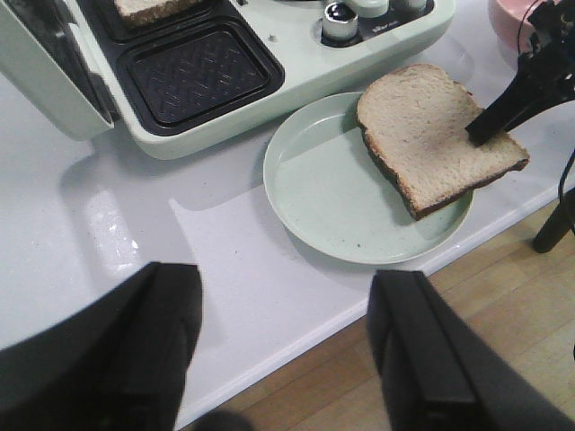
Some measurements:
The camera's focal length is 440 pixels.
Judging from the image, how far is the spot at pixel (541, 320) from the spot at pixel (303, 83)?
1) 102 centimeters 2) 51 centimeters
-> 1) 102 centimeters
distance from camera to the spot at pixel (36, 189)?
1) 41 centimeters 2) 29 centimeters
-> 1) 41 centimeters
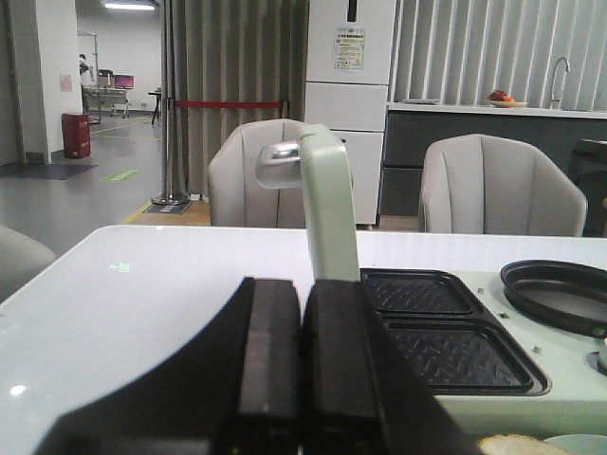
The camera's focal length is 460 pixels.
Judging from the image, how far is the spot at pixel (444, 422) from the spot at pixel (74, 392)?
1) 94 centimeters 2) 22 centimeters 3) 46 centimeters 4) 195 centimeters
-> 3) 46 centimeters
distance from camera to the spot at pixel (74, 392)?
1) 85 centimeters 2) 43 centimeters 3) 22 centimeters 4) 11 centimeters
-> 2) 43 centimeters
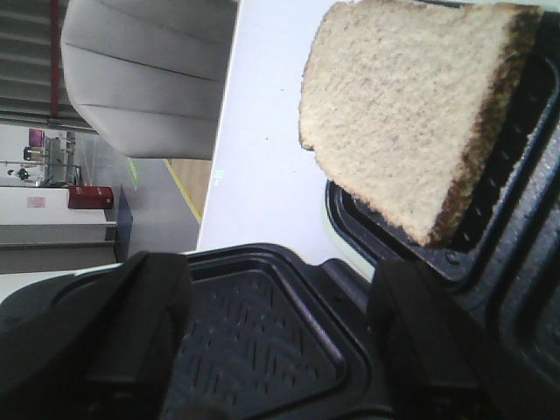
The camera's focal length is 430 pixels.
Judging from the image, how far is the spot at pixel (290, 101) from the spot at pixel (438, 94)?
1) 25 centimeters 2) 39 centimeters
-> 1) 25 centimeters
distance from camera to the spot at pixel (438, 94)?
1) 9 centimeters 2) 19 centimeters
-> 2) 19 centimeters
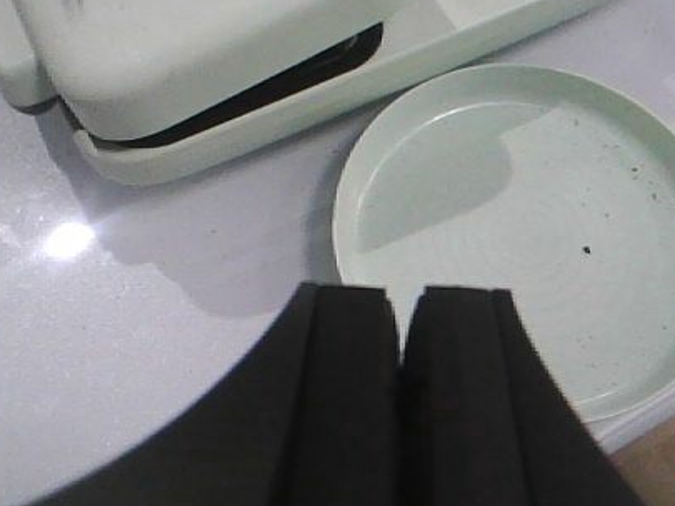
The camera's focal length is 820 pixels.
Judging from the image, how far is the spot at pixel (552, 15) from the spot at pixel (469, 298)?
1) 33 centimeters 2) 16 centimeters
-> 1) 33 centimeters
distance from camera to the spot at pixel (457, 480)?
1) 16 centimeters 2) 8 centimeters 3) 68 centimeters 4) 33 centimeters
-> 2) 8 centimeters
